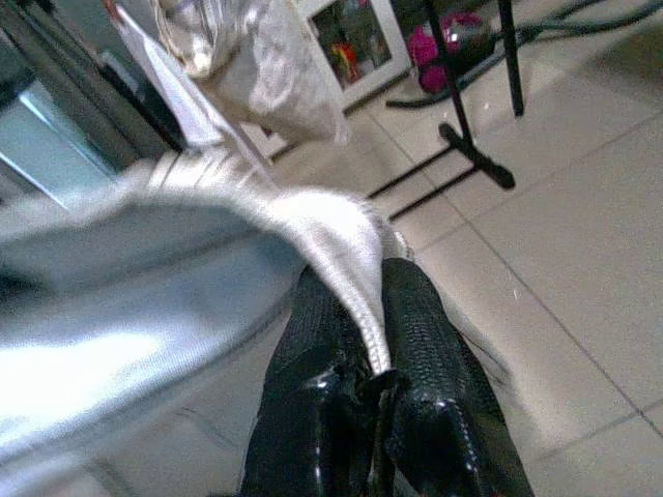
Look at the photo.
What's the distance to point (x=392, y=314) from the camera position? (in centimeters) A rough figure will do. 7 cm.
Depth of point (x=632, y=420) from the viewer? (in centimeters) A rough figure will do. 66 cm.
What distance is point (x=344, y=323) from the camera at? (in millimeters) 63 mm.
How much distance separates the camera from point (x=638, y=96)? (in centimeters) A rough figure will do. 101 cm.
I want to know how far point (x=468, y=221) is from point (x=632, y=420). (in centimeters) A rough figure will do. 52 cm.
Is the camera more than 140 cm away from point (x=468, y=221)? No.
